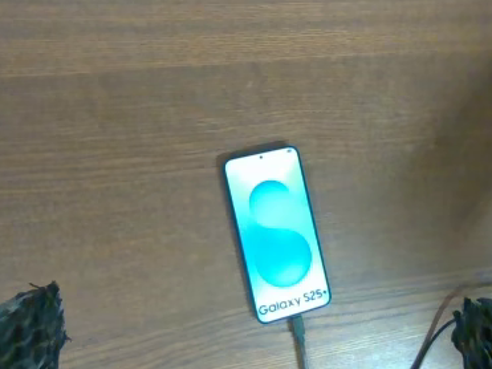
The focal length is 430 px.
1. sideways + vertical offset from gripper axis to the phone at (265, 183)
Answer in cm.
In gripper coordinates, pointing the fingers straight at the phone at (265, 183) calls for a shift of 0.3 centimetres left and 12.4 centimetres down.
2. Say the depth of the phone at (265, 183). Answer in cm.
Looking through the camera, the phone is about 41.2 centimetres away.
